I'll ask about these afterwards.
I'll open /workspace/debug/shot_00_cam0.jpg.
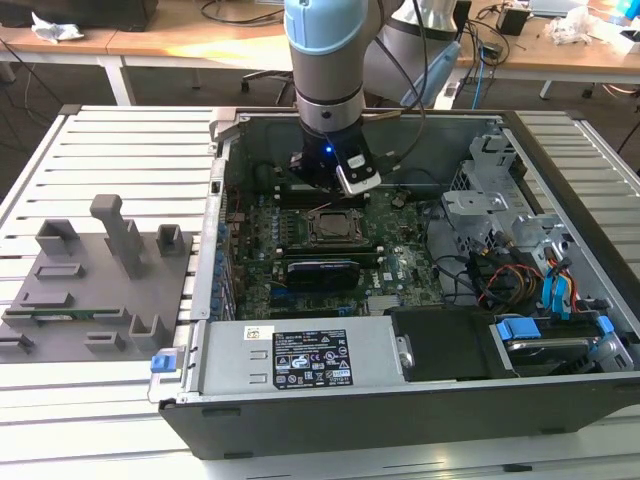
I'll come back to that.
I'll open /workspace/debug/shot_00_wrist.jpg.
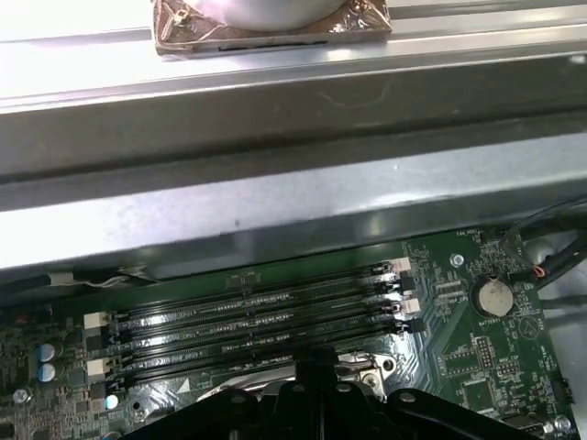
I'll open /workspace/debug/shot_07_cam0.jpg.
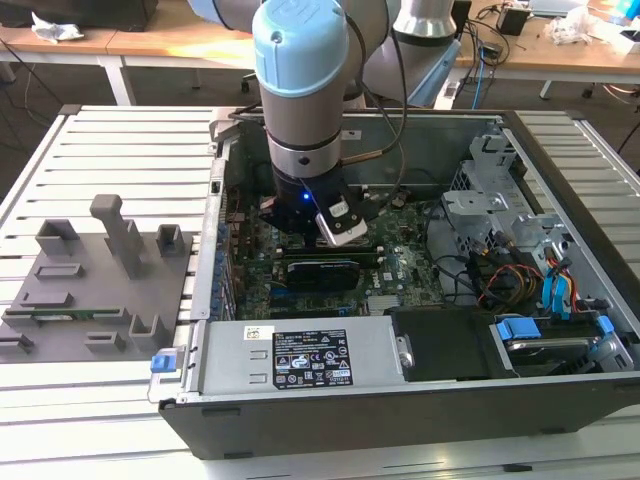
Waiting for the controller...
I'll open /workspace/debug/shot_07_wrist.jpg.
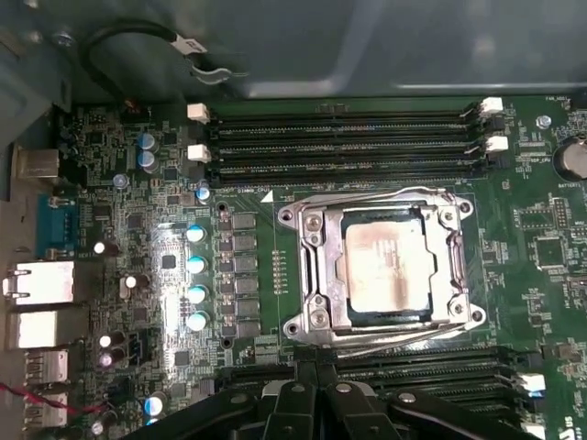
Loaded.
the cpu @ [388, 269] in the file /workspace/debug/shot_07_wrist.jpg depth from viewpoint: 17.9 centimetres.
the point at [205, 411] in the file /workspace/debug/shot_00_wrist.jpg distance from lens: 9.9 centimetres.
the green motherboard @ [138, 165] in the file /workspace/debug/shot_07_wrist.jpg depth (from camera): 18.5 centimetres.
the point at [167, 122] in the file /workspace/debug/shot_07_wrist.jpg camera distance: 19.0 centimetres.
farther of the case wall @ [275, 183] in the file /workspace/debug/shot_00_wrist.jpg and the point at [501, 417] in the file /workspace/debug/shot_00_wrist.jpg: The point at [501, 417] in the file /workspace/debug/shot_00_wrist.jpg.
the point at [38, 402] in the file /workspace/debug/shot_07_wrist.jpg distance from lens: 15.2 centimetres.
